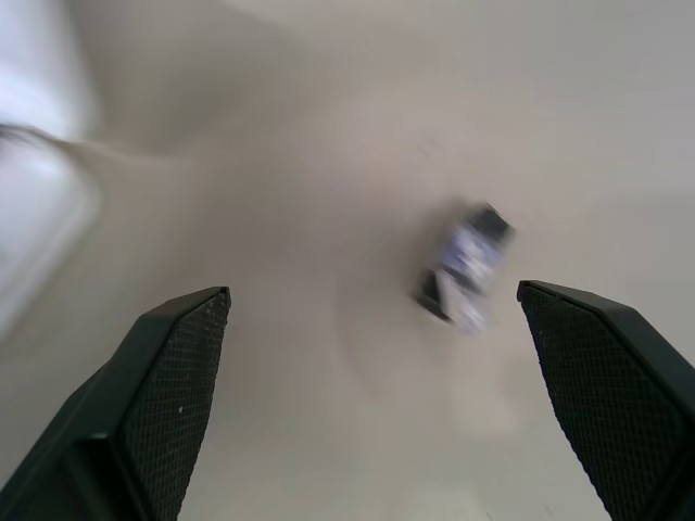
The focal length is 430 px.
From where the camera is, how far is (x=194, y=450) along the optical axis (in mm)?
80

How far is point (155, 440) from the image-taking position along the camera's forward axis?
0.064m

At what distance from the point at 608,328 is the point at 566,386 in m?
0.018

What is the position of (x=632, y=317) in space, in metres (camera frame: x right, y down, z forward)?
(0.050, 0.010, 0.072)

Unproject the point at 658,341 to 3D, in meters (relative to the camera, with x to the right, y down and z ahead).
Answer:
(0.050, 0.013, 0.067)

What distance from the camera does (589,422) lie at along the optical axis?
74 millimetres

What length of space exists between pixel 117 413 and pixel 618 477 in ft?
0.247

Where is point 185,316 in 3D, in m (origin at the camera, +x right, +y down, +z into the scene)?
(-0.028, 0.010, 0.075)

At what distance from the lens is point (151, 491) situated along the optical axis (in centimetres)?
6.2

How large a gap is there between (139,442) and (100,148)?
13.2 cm

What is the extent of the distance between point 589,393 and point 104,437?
0.252ft

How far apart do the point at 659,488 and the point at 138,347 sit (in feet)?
0.259

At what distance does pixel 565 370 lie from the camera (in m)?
0.083

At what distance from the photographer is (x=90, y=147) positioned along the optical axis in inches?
6.11

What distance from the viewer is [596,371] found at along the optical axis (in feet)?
0.239

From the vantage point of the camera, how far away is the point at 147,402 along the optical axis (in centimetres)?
6.1

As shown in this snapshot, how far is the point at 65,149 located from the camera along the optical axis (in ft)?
0.506
